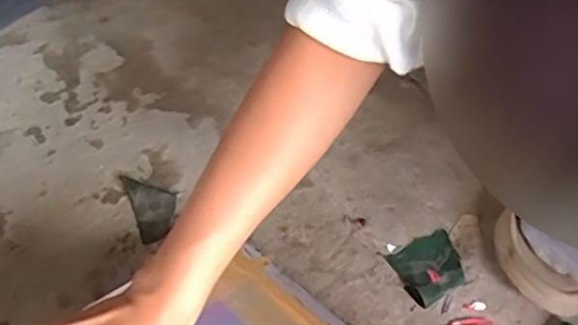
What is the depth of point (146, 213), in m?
0.567
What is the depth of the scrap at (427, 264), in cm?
52.6
